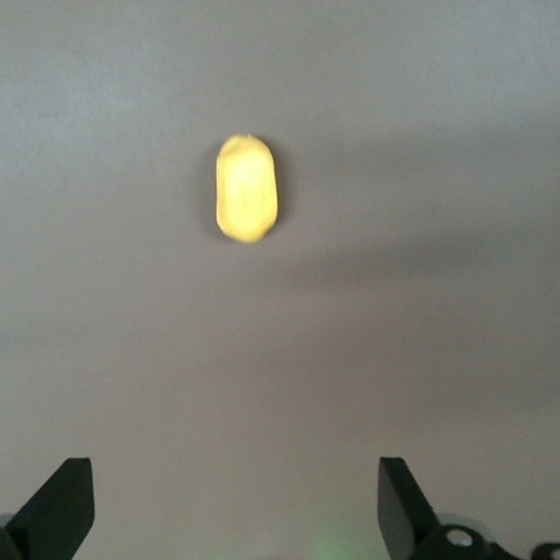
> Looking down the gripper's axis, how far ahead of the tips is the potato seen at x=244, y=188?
25.2cm
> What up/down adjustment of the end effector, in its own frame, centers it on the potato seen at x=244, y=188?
up by 13.8cm
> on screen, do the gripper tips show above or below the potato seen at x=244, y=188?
below
